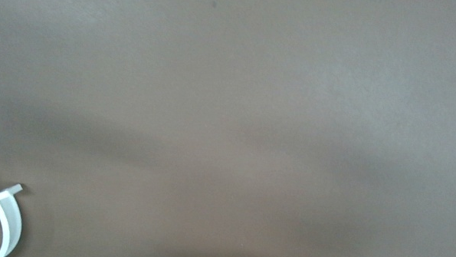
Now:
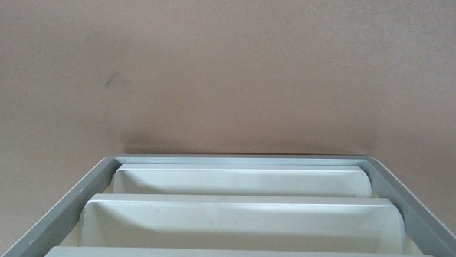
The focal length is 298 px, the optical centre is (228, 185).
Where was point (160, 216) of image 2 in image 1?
out of view
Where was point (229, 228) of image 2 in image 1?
out of view
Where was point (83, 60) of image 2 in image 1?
out of view
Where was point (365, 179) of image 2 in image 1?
out of view
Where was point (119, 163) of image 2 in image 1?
out of view
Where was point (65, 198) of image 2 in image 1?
out of view
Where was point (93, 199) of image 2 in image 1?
out of view
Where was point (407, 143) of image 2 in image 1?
out of view
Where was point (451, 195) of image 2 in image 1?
out of view
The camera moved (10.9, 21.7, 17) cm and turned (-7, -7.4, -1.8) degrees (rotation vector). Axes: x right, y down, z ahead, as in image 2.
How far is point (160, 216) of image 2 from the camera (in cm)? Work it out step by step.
Match in image 1: out of view, so can't triangulate
Estimated depth ≈ 25.2 cm
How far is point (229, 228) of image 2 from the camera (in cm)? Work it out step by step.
Match in image 1: out of view, so can't triangulate
Estimated depth ≈ 25.4 cm
